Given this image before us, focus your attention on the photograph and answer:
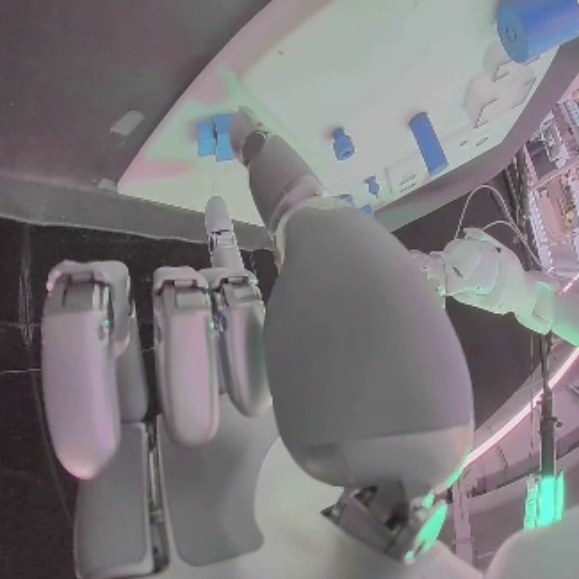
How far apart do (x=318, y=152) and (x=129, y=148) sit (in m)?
0.130

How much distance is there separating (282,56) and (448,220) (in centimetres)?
86.3

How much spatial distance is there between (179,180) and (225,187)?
0.043 meters

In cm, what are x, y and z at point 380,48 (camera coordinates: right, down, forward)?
(4.6, -9.1, 8.7)

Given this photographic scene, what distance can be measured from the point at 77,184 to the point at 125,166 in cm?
4.1

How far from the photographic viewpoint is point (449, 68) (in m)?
0.107

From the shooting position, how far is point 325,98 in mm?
111

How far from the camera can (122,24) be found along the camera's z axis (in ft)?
0.184

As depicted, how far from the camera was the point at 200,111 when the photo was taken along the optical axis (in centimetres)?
11.0

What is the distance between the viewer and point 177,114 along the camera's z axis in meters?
0.107

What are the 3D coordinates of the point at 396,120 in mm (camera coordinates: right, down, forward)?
(80, -97, 148)

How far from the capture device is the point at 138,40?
0.066 meters

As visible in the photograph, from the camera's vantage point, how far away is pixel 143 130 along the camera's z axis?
11.2 cm

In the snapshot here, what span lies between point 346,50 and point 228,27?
0.181ft

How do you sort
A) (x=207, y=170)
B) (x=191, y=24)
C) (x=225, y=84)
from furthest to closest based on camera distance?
(x=207, y=170) > (x=225, y=84) > (x=191, y=24)

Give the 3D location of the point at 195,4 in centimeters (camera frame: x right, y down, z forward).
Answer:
(-3.8, -9.1, 6.3)

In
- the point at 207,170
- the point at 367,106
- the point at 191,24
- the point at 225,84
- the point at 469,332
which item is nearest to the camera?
the point at 191,24

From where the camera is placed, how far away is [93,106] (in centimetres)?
8.2

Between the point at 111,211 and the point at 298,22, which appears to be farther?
the point at 111,211

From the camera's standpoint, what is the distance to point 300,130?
0.131 m

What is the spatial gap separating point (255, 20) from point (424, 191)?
18.08 inches

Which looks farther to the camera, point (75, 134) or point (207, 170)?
point (207, 170)

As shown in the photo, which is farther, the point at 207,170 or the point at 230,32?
the point at 207,170
